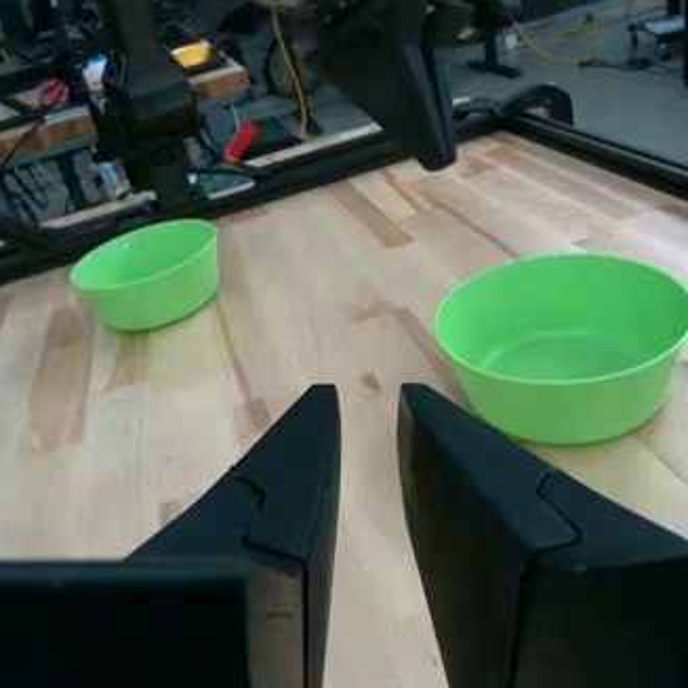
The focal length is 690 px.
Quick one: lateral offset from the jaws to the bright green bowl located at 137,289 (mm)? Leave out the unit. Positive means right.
-139
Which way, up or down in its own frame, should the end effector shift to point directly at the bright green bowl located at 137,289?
down
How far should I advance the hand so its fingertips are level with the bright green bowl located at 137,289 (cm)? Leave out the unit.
37
